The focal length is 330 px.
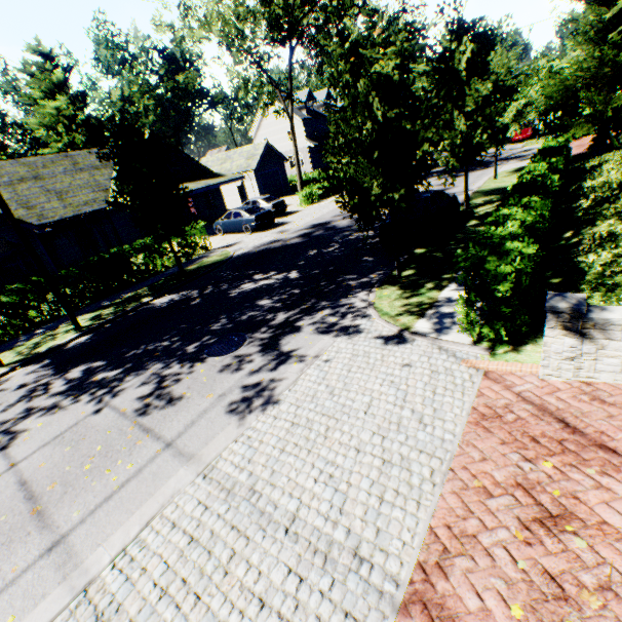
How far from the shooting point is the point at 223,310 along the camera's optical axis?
35.9 ft

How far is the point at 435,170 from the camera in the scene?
29.5 metres

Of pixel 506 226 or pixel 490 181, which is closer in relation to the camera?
pixel 506 226

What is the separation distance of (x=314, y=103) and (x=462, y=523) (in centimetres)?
5620

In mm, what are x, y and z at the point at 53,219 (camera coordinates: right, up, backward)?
(-16641, 5932, -21506)

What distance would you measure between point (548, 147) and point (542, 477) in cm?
1815

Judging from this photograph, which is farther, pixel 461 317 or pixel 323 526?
pixel 461 317

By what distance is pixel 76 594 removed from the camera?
12.8 feet

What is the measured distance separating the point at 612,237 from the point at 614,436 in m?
6.29

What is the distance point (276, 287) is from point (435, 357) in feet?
22.1

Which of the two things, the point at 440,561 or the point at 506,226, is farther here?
the point at 506,226

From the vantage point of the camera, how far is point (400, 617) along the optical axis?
310cm

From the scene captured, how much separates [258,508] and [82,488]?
10.6ft

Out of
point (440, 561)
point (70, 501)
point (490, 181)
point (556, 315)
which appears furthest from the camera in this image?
point (490, 181)

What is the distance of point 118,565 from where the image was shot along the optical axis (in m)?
4.11

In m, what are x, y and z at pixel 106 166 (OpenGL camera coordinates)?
(-16.29, 11.46, -26.45)

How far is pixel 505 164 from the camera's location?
24320mm

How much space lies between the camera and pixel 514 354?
5.89 meters

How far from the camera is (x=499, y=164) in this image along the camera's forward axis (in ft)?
81.9

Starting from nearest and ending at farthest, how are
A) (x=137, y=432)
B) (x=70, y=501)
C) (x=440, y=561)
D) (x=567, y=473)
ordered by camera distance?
(x=440, y=561), (x=567, y=473), (x=70, y=501), (x=137, y=432)

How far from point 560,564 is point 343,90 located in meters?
9.00

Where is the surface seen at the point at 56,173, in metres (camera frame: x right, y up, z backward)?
(-18.40, 9.91, -24.11)

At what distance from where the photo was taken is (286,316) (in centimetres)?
946
